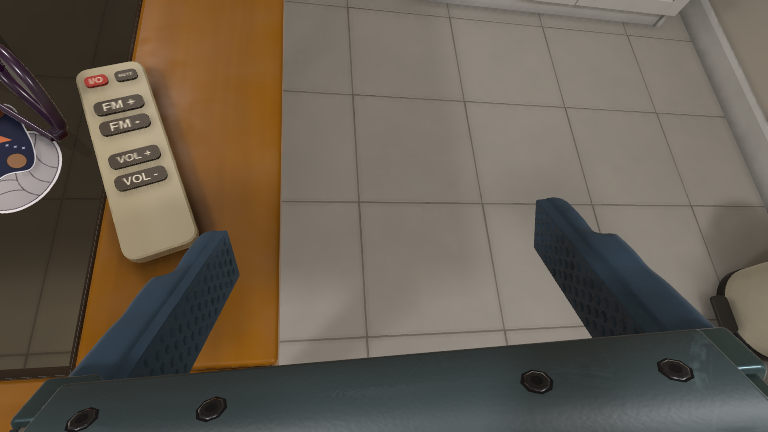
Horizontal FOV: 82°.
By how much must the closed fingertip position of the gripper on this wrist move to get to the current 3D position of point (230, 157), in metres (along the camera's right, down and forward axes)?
(-0.093, -0.044, 0.106)

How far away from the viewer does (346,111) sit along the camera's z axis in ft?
4.010

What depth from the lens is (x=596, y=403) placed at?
6.3 centimetres

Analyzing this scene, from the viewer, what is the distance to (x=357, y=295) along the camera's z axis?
1.025 metres

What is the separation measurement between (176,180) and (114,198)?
31 mm

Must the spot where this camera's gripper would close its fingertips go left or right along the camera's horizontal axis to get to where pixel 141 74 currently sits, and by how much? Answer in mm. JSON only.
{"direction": "left", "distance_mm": 145}

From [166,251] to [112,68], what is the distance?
121 mm

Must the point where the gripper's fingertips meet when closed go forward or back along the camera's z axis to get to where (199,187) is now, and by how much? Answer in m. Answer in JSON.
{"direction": "forward", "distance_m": 0.095}

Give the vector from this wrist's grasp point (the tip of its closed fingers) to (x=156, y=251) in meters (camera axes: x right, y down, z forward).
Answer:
(-0.116, 0.010, 0.064)

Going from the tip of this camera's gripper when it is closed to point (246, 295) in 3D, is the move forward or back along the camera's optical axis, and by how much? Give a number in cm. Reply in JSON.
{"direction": "forward", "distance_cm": 7.6}

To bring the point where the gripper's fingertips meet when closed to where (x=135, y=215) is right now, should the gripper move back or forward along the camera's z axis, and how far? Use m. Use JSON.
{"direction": "forward", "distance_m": 0.069}

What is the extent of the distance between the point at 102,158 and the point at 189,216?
0.191 ft

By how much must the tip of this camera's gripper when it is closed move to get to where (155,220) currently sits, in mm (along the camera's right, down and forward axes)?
(-120, -6, 70)

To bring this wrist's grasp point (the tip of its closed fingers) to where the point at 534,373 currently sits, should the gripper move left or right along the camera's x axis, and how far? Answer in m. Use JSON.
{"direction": "right", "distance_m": 0.024}

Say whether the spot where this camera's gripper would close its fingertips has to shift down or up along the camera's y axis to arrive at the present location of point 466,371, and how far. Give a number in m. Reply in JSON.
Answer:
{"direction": "down", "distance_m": 0.017}

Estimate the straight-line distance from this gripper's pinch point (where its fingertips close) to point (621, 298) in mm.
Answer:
83

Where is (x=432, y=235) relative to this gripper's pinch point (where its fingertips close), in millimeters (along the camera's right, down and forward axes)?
(123, 41, 958)

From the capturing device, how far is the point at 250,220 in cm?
25.7

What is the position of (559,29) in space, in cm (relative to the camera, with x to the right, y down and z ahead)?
(60.2, -64.0, 152.1)

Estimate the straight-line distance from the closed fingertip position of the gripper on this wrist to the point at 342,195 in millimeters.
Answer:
962
